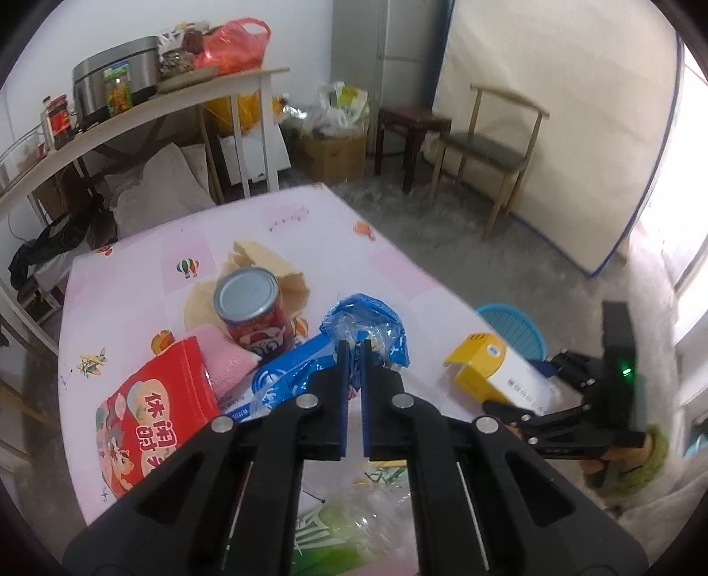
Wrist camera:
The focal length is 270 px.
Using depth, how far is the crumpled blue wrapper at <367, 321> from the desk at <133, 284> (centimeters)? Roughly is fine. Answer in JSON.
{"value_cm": 43}
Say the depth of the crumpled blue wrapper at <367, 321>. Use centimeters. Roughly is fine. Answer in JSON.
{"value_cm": 15}
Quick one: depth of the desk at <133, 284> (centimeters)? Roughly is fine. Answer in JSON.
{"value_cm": 35}
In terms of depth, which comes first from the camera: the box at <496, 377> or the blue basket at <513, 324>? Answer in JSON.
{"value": "box"}
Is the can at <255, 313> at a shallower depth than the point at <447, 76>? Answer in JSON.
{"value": true}
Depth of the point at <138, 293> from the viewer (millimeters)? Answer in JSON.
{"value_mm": 337}
